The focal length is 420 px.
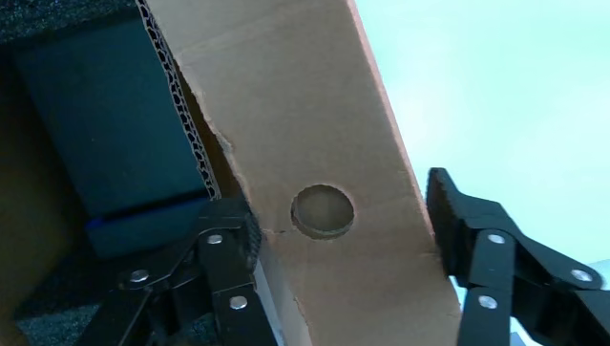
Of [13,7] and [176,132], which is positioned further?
[176,132]

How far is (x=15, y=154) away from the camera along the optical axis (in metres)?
0.413

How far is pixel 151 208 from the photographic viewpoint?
0.439m

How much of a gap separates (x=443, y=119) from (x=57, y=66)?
0.364 meters

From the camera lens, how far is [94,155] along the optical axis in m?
0.437

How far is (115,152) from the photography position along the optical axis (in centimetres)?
43.5

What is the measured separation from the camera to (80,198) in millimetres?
455

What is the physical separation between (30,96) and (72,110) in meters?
0.047

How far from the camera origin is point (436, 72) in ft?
1.073

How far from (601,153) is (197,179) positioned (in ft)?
1.265

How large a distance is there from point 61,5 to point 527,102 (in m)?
0.355

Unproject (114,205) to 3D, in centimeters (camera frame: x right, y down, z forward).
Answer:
(-20.7, 3.6, 45.5)

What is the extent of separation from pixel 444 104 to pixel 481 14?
0.072 m

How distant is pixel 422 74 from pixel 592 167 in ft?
0.600

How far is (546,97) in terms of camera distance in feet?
1.103

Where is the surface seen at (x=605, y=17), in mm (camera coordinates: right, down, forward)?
(232, -120, 313)

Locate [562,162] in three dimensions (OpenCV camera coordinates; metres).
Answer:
(0.228, -0.009, 0.360)

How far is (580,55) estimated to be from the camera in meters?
0.324

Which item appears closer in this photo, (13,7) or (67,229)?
(13,7)

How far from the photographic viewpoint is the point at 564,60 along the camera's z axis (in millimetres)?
325
